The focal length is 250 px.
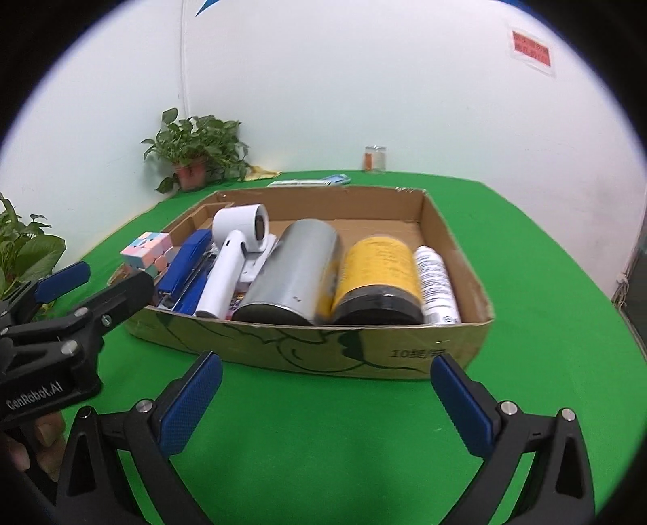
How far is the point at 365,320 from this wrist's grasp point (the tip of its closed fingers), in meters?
0.06

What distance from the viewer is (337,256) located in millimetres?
279

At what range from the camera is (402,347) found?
185 millimetres

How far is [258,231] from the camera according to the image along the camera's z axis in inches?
11.46

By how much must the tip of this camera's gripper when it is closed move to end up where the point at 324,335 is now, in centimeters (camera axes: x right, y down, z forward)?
(-0.1, 0.8, 5.8)

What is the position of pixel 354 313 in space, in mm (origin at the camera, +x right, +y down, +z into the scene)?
(22, 28, 185)

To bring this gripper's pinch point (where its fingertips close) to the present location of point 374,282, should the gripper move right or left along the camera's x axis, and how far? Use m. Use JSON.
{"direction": "right", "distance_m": 0.038}

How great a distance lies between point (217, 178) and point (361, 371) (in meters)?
1.07

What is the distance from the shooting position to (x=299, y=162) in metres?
0.99

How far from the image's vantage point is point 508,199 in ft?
3.00

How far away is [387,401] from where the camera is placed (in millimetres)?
199

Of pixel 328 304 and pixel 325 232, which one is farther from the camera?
pixel 325 232

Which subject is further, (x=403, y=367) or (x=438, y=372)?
(x=403, y=367)

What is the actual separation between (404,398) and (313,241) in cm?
18.3

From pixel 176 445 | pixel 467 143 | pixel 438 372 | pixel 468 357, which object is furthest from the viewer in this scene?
pixel 467 143

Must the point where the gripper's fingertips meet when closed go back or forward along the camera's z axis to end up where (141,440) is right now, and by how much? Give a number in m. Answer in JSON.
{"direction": "back", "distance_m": 0.085}

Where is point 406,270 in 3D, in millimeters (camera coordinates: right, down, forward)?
(72, -5, 215)

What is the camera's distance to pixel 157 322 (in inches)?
8.66

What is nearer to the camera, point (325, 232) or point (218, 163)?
point (325, 232)

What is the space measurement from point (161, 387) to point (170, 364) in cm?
3.2

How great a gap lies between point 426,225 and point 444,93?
78.4 cm

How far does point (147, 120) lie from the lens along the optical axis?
2.206 feet

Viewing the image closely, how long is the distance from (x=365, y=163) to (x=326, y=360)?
2.910 ft

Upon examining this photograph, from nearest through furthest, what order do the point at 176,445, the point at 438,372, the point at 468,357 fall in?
the point at 176,445 → the point at 438,372 → the point at 468,357

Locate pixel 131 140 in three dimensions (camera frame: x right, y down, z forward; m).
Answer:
(-0.753, -0.532, 0.633)

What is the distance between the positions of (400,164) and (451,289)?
86.2 centimetres

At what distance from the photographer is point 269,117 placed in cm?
87.8
